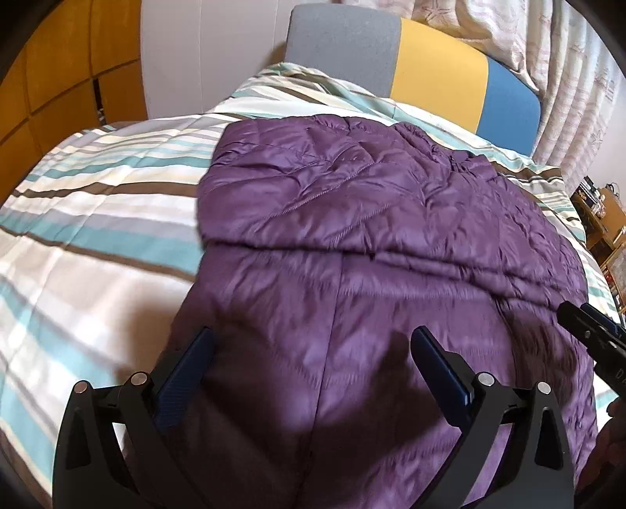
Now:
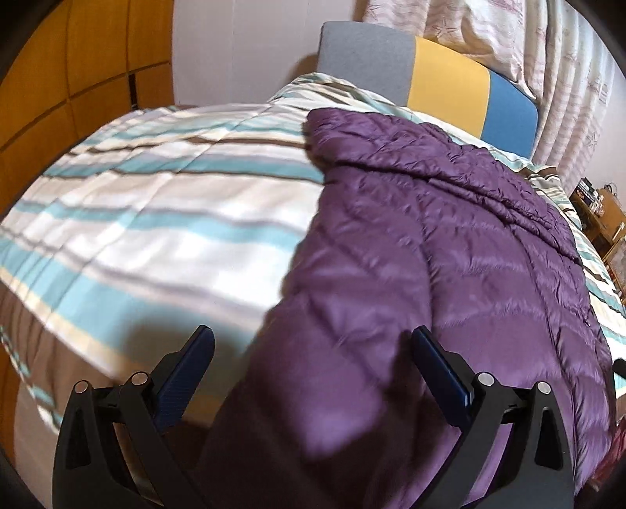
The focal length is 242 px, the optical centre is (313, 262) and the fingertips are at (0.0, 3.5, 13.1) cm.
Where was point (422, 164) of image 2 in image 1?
[363, 231]
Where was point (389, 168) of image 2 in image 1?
[295, 245]
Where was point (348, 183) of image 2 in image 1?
[216, 284]
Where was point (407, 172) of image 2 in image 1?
[330, 249]
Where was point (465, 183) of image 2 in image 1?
[442, 255]
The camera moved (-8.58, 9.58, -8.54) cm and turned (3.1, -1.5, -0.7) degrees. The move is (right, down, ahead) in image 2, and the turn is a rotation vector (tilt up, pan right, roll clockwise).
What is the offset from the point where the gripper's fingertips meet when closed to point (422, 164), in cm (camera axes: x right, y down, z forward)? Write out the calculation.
In image 1: (363, 231)
Lens distortion: too large to triangulate
Estimated depth ≈ 23.4 cm
Right of the camera ≈ 12.2 cm
Down from the camera ≈ -10.9 cm
From the fingertips = (right, down, depth) − fingertips = (12.2, -10.9, 23.4) − (0.0, 3.5, 13.1) = (12.2, -14.4, 10.3) cm
Would the fingertips close on that exact spot? no
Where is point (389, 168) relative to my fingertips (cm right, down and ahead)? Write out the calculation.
In image 1: (295, 245)
Lens distortion: too large to triangulate
Estimated depth ≈ 23.4 cm
Right of the camera ≈ 8.0 cm
Down from the camera ≈ -10.0 cm
From the fingertips = (right, down, depth) − fingertips = (8.0, -10.0, 23.4) − (0.0, 3.5, 13.1) = (8.0, -13.5, 10.3) cm
Would the fingertips close on that exact spot? no
